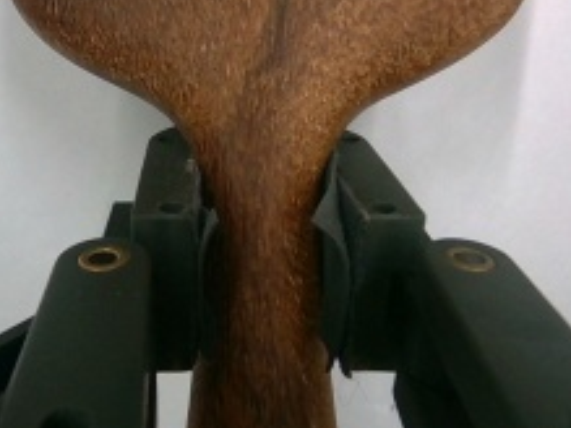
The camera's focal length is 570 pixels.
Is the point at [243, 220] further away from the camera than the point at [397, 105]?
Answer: Nope
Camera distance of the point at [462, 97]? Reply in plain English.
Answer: Along the camera's viewing axis, the point at [462, 97] is 12.4 cm out.
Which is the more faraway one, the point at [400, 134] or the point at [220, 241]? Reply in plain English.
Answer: Between the point at [400, 134] and the point at [220, 241], the greater distance from the camera belongs to the point at [400, 134].
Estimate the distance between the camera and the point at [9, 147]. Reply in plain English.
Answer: Along the camera's viewing axis, the point at [9, 147] is 11.6 cm out.
